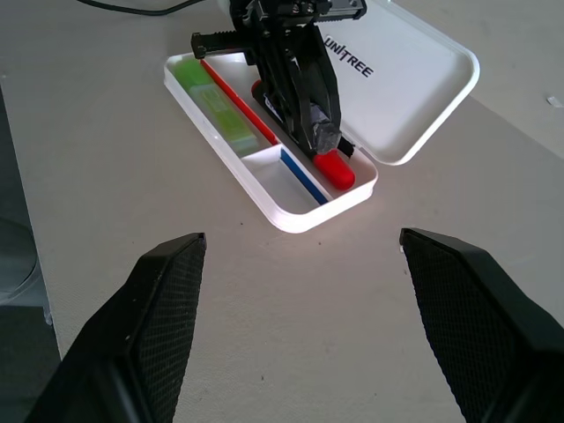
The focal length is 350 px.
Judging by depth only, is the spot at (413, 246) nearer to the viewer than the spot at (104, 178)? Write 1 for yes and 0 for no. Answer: 1
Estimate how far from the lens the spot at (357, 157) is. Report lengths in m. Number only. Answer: 0.257
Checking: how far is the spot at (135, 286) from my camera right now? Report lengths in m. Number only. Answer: 0.069
